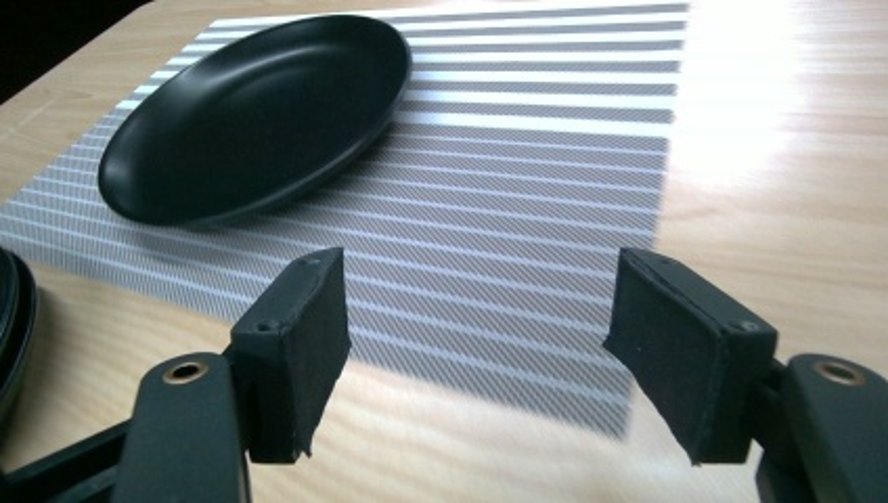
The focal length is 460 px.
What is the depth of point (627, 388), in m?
0.162
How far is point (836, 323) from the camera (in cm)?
15.8
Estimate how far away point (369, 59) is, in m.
0.319
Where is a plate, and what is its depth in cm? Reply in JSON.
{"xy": [269, 114], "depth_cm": 32.1}
